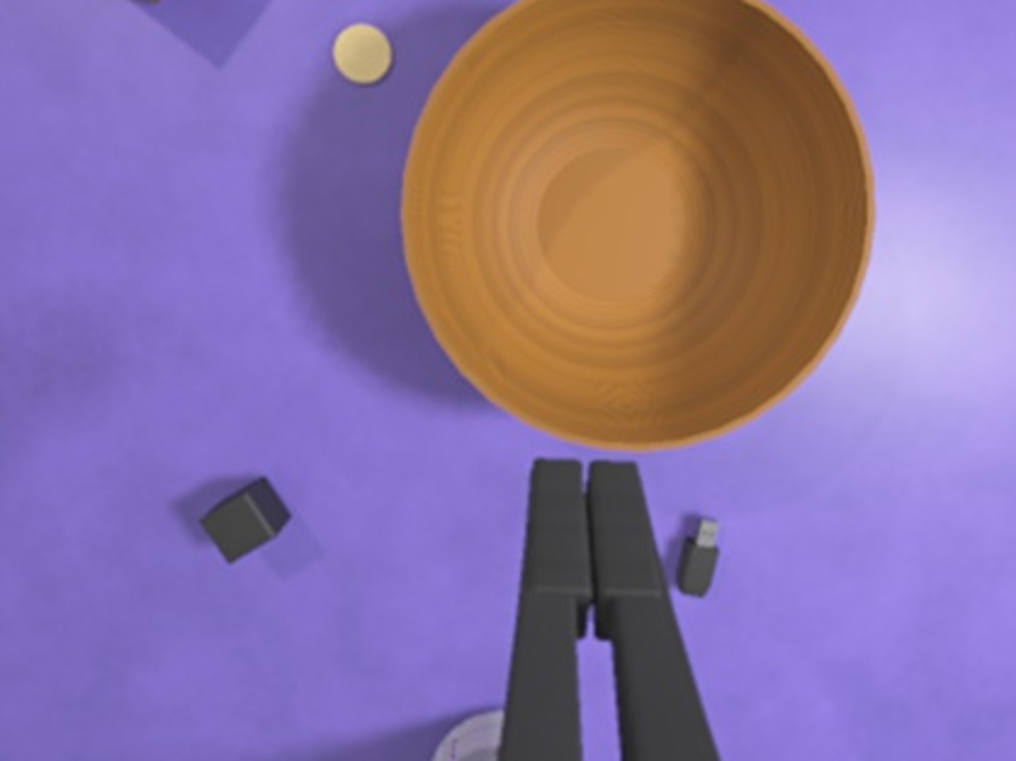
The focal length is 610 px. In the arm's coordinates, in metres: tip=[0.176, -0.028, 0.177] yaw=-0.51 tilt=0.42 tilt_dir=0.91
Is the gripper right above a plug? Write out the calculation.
Plug: at (698, 560)
Where the gripper would land: (533, 354)
Offset right in the image ≈ 0.080 m
Offset up in the image ≈ -0.096 m
Image right, in the arm's axes = (cos(yaw), sin(yaw)) = (cos(-0.51), sin(-0.51)) = (0.873, -0.488)
Image up, in the arm's axes = (-sin(yaw), cos(yaw)) = (0.488, 0.873)
Move = offset right × image right + offset up × image up = 0.080 × (0.873, -0.488) + (-0.096) × (0.488, 0.873) = (0.023, -0.123) m
Goal = tip + move = (0.176, -0.028) + (0.023, -0.123) = (0.199, -0.151) m
Length of the move = √(0.023² + (-0.123)²) = 0.125 m
Lined up (within 0.02 m)? 0.125 ≥ 0.02, so no
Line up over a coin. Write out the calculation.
Coin: at (363, 54)
Where the gripper would land: (533, 354)
Offset right in the image ≈ -0.076 m
Offset up in the image ≈ 0.122 m
Image right, in the arm's axes = (cos(yaw), sin(yaw)) = (cos(-0.51), sin(-0.51)) = (0.873, -0.488)
Image up, in the arm's axes = (-sin(yaw), cos(yaw)) = (0.488, 0.873)
Move = offset right × image right + offset up × image up = -0.076 × (0.873, -0.488) + 0.122 × (0.488, 0.873) = (-0.007, 0.144) m
Goal = tip + move = (0.176, -0.028) + (-0.007, 0.144) = (0.169, 0.116) m
Length of the move = √((-0.007)² + 0.144²) = 0.144 m
Lined up before moving (within 0.02 m)? 0.144 ≥ 0.02, so no
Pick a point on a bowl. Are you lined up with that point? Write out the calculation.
Bowl: at (638, 207)
Where the gripper would land: (533, 354)
Offset right in the image ≈ 0.045 m
Offset up in the image ≈ 0.063 m
Image right, in the arm's axes = (cos(yaw), sin(yaw)) = (cos(-0.51), sin(-0.51)) = (0.873, -0.488)
Image up, in the arm's axes = (-sin(yaw), cos(yaw)) = (0.488, 0.873)
Move = offset right × image right + offset up × image up = 0.045 × (0.873, -0.488) + 0.063 × (0.488, 0.873) = (0.070, 0.033) m
Goal = tip + move = (0.176, -0.028) + (0.070, 0.033) = (0.246, 0.005) m
Length of the move = √(0.070² + 0.033²) = 0.077 m
Lined up (within 0.02 m)? 0.077 ≥ 0.02, so no
